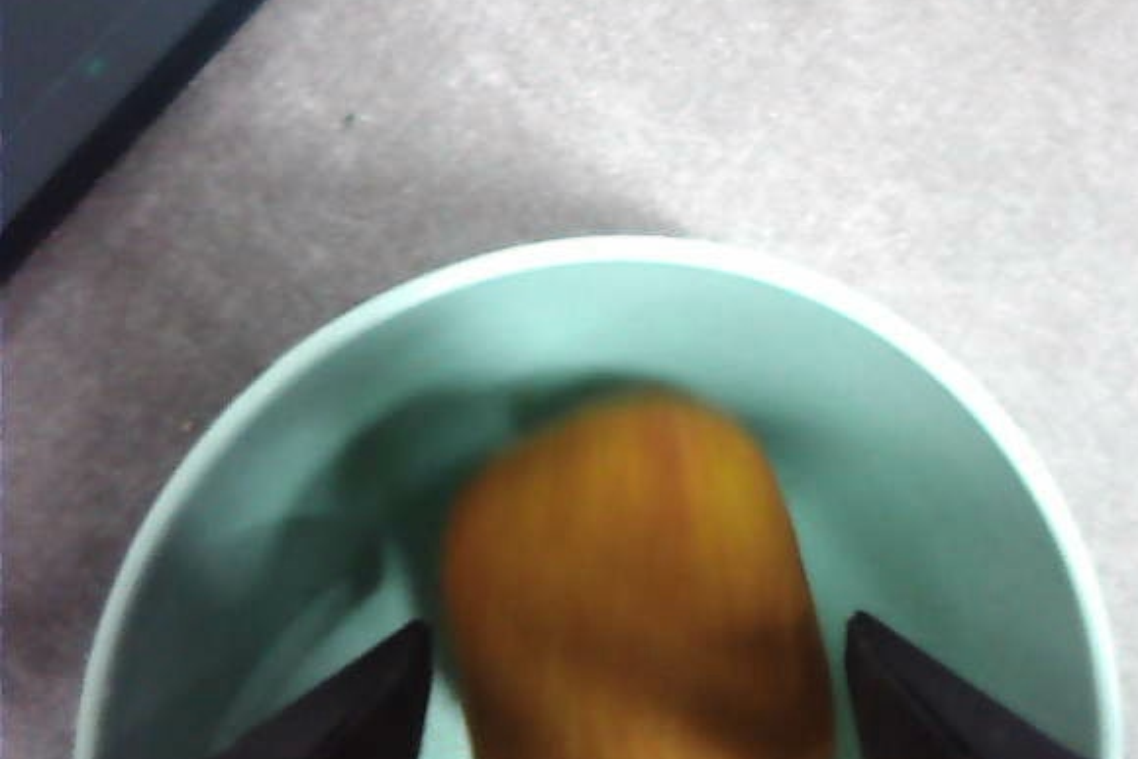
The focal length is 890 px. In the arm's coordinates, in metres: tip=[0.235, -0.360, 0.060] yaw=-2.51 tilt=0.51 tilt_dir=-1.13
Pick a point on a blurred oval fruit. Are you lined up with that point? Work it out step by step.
Blurred oval fruit: pixel (632, 634)
Spot straight below the gripper: (650, 642)
Error right in the image ≈ -0.004 m
Error up in the image ≈ 0.003 m
Image right, in the arm's axes = (cos(yaw), sin(yaw)) = (cos(-2.51), sin(-2.51)) = (-0.807, -0.590)
Image up, in the arm's axes = (-sin(yaw), cos(yaw)) = (0.590, -0.807)
Move = error right × image right + error up × image up = -0.004 × (-0.807, -0.590) + 0.003 × (0.590, -0.807) = (0.005, 0.000) m
Target = tip + move = (0.235, -0.360) + (0.005, 0.000) = (0.240, -0.360) m
Distance to move = √(0.005² + 0.000²) = 0.005 m
Lined up (within 0.02 m)? 0.005 < 0.02, so yes
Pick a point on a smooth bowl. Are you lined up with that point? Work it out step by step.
Smooth bowl: pixel (942, 448)
Spot straight below the gripper: (650, 642)
Error right in the image ≈ 0.038 m
Error up in the image ≈ 0.027 m
Image right, in the arm's axes = (cos(yaw), sin(yaw)) = (cos(-2.51), sin(-2.51)) = (-0.807, -0.590)
Image up, in the arm's axes = (-sin(yaw), cos(yaw)) = (0.590, -0.807)
Move = error right × image right + error up × image up = 0.038 × (-0.807, -0.590) + 0.027 × (0.590, -0.807) = (-0.015, -0.044) m
Target = tip + move = (0.235, -0.360) + (-0.015, -0.044) = (0.220, -0.404) m
Distance to move = √((-0.015)² + (-0.044)²) = 0.046 m
Lined up (within 0.02 m)? 0.046 ≥ 0.02, so no
